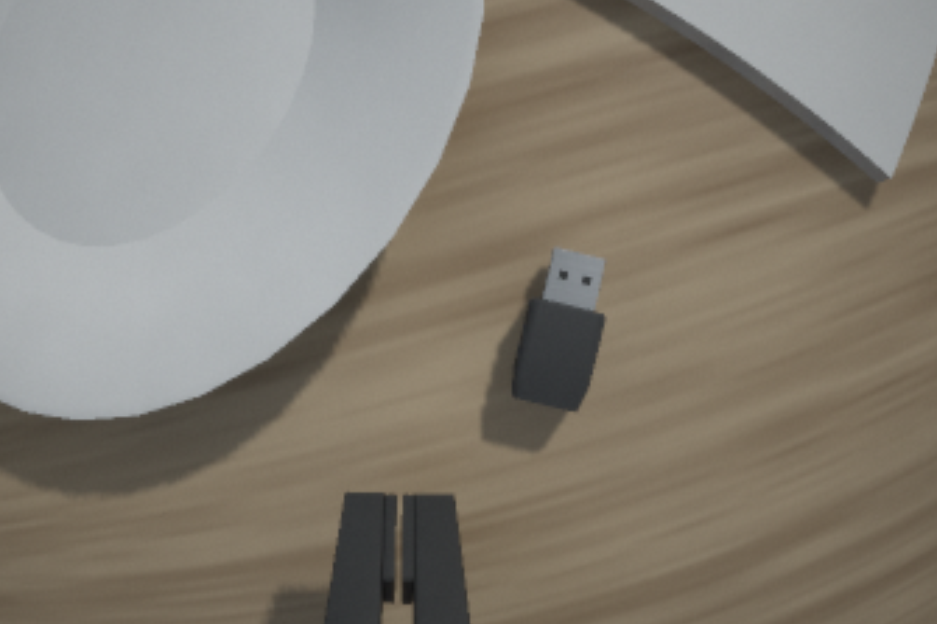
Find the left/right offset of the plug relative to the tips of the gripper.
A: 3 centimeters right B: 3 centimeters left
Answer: A: 3 centimeters right
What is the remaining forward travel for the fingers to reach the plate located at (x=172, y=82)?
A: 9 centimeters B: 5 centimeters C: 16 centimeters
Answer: A: 9 centimeters
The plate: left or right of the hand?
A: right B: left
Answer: B: left
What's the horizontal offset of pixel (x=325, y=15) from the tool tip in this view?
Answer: 2 centimeters left
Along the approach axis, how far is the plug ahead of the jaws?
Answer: 3 centimeters
